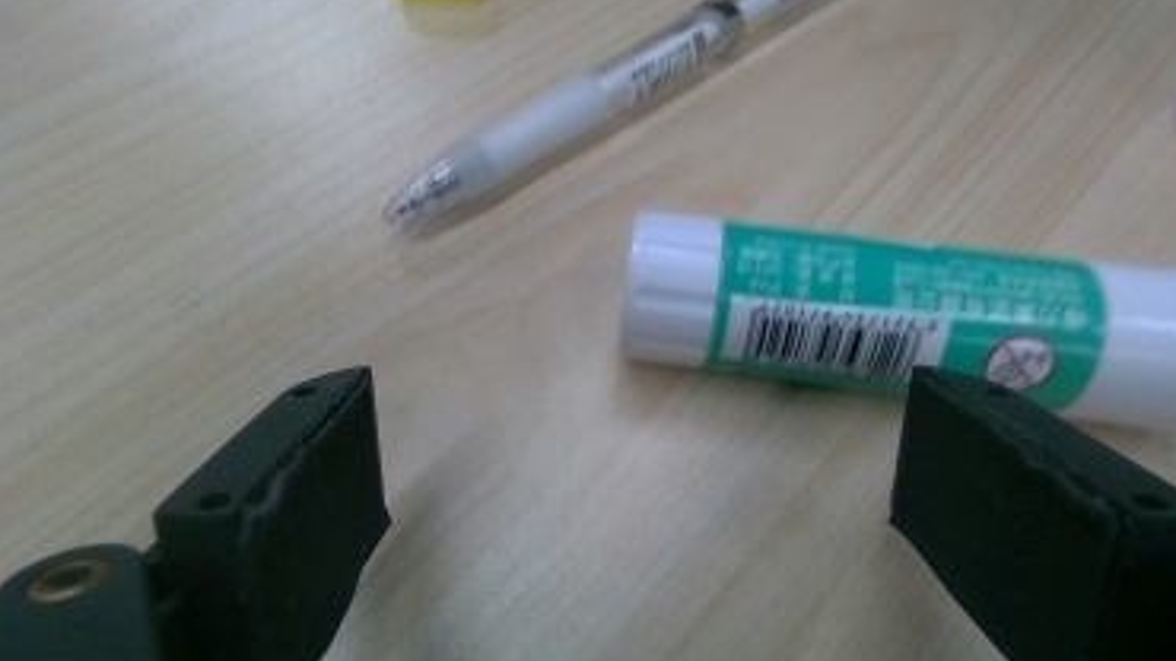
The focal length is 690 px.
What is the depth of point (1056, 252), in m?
0.138
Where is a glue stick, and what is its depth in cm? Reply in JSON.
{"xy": [815, 306], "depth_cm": 10.4}
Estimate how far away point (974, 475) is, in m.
0.077
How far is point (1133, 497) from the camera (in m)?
0.061
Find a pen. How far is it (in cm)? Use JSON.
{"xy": [551, 122], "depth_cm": 14.5}
